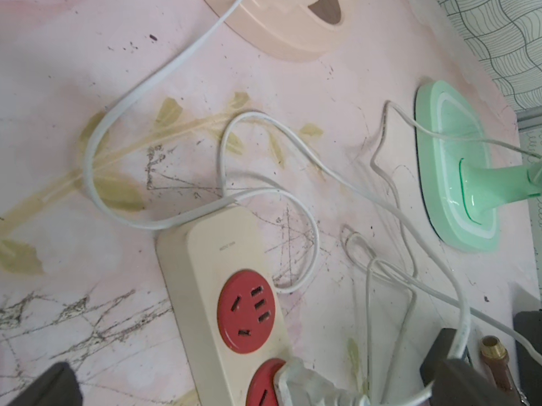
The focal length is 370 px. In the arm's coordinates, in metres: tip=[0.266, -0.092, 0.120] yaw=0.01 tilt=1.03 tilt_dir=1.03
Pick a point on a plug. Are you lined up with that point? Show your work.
Plug: pixel (315, 402)
Spot straight below the gripper: (106, 354)
Error right in the image ≈ 0.079 m
Error up in the image ≈ -0.021 m
Image right, in the arm's axes = (cos(yaw), sin(yaw)) = (cos(0.01), sin(0.01)) = (1.000, 0.010)
Image up, in the arm's axes = (-sin(yaw), cos(yaw)) = (-0.010, 1.000)
Move = error right * image right + error up * image up = 0.079 * (1.000, 0.010) + (-0.021) * (-0.010, 1.000) = (0.079, -0.020) m
New position = tip + move = (0.266, -0.092) + (0.079, -0.020) = (0.345, -0.112) m
Length of the move = sqrt(0.079^2 + (-0.020)^2) = 0.081 m
Lined up (within 0.02 m)? 0.081 >= 0.02, so no
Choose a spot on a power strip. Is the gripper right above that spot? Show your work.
Power strip: pixel (211, 254)
Spot straight below the gripper: (106, 354)
Error right in the image ≈ 0.033 m
Error up in the image ≈ 0.042 m
Image right, in the arm's axes = (cos(yaw), sin(yaw)) = (cos(0.01), sin(0.01)) = (1.000, 0.010)
Image up, in the arm's axes = (-sin(yaw), cos(yaw)) = (-0.010, 1.000)
Move = error right * image right + error up * image up = 0.033 * (1.000, 0.010) + 0.042 * (-0.010, 1.000) = (0.033, 0.042) m
New position = tip + move = (0.266, -0.092) + (0.033, 0.042) = (0.299, -0.050) m
Length of the move = sqrt(0.033^2 + 0.042^2) = 0.053 m
Lined up (within 0.02 m)? 0.053 >= 0.02, so no
